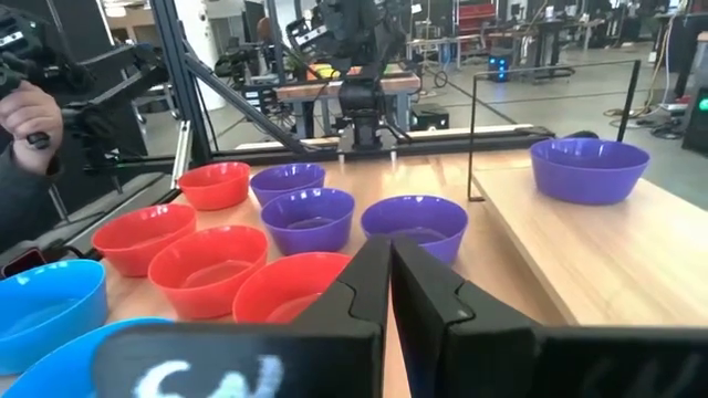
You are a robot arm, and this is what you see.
Compute the lateral displacement of the light blue bowl at <58, 377> from the center of the fingertips. Answer in cm. Round it. 26 cm left
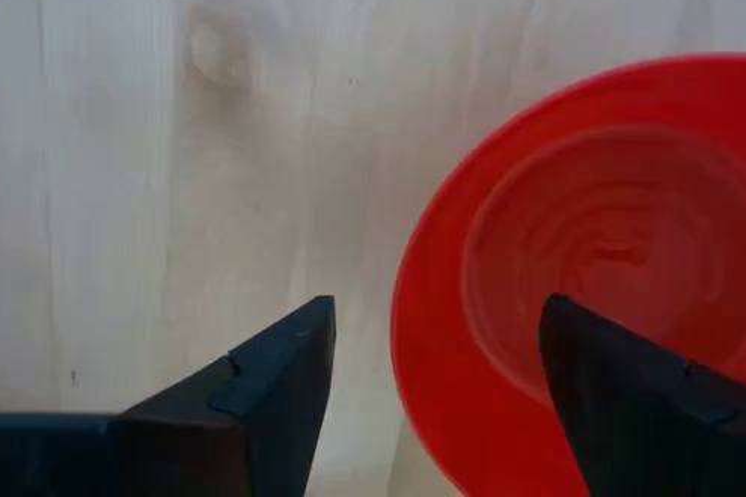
Compute the lateral displacement of the red bowl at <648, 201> from the center of the fingertips. Answer in cm. Round it. 7 cm right
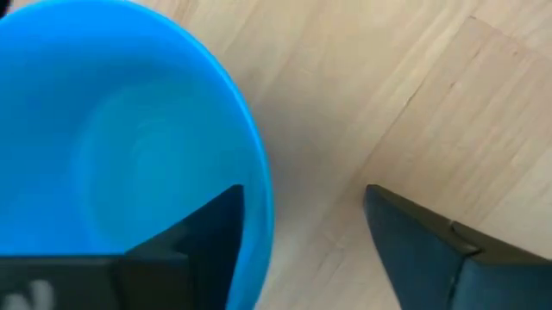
Compute the lateral displacement of the light blue bowl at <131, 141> from the center of the fingertips. Answer in cm. Round it. 9 cm left
